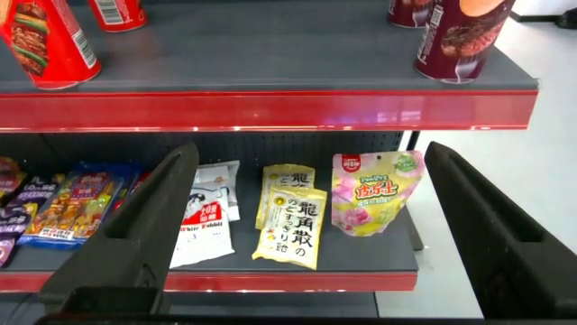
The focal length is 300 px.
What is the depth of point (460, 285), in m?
1.11
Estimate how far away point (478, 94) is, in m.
0.29
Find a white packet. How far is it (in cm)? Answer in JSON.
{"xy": [203, 242], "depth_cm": 62.1}
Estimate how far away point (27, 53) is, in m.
0.27
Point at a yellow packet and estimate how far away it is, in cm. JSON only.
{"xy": [289, 240], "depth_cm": 61.9}
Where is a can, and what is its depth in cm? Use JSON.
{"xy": [465, 23], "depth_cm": 26.3}
